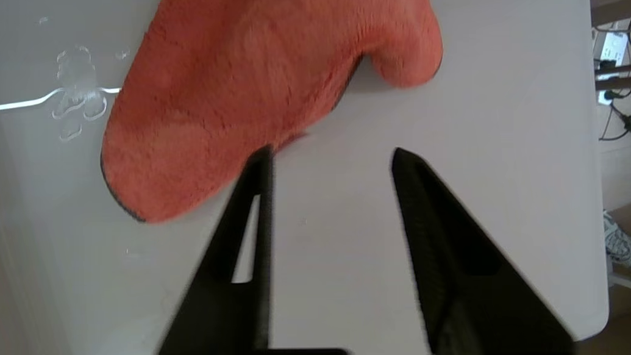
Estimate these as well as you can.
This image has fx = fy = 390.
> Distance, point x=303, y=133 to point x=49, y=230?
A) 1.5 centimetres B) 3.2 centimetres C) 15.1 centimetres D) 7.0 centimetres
C) 15.1 centimetres
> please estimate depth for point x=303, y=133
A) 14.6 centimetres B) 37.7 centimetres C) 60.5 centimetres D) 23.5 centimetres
D) 23.5 centimetres
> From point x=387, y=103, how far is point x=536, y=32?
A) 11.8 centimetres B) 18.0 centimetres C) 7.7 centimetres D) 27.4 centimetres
A) 11.8 centimetres
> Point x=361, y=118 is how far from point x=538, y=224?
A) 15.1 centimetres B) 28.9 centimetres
A) 15.1 centimetres
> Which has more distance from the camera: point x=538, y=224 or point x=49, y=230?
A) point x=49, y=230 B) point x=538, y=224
B) point x=538, y=224
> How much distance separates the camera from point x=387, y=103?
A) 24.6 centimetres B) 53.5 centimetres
A) 24.6 centimetres
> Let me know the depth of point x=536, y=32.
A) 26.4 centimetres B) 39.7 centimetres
A) 26.4 centimetres
